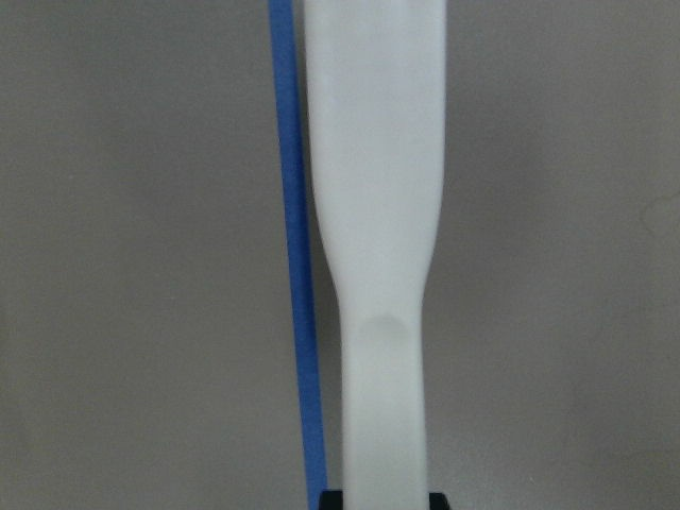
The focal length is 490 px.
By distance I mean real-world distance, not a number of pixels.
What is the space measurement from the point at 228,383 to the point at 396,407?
10.1 centimetres

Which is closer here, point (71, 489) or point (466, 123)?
point (466, 123)

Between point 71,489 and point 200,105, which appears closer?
point 200,105

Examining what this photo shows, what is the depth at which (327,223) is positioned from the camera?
165 mm

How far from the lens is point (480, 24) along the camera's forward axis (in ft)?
0.682

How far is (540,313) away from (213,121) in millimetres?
170

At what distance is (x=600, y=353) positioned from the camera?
22.7 centimetres

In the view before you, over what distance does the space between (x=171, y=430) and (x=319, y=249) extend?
0.363ft

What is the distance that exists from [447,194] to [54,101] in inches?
6.90

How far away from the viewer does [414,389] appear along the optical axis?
6.19 inches

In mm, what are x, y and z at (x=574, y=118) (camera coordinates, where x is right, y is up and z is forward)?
(101, 59, 213)

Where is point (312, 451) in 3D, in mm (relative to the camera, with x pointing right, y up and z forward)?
(-13, -93, 232)

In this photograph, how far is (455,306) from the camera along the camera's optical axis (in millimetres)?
224

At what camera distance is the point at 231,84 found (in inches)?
8.30

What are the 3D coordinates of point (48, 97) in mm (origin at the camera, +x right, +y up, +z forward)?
(-126, 67, 211)

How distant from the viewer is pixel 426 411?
232mm

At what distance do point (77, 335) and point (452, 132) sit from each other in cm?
19.2

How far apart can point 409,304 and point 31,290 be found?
173mm

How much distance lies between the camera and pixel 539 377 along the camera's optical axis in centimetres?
22.8

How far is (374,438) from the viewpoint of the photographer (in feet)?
0.501
